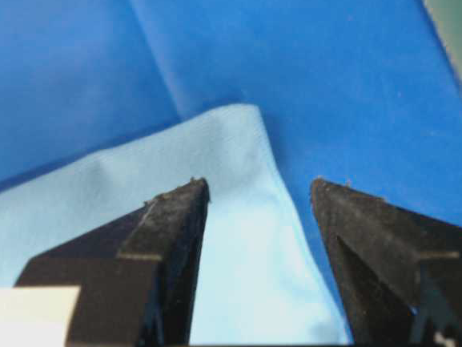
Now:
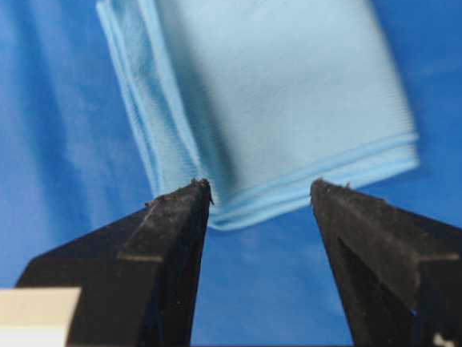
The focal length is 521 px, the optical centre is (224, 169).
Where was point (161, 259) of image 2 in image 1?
on the gripper
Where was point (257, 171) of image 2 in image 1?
out of view
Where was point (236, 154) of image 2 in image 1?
out of view
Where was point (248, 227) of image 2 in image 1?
out of view
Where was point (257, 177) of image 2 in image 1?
out of view
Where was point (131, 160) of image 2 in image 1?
out of view
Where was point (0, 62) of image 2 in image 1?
out of view
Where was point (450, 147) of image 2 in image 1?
out of view
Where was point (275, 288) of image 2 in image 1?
out of view
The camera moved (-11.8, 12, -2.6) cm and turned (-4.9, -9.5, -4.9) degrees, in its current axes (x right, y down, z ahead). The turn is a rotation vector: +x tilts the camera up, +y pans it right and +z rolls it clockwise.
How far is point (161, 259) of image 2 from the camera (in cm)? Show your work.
Match in image 1: it moves with the camera, so can't triangulate
Depth by eye ≈ 8.6 cm
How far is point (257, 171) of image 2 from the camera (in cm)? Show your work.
Match in image 1: out of view, so can't triangulate
Depth by eye ≈ 28.0 cm
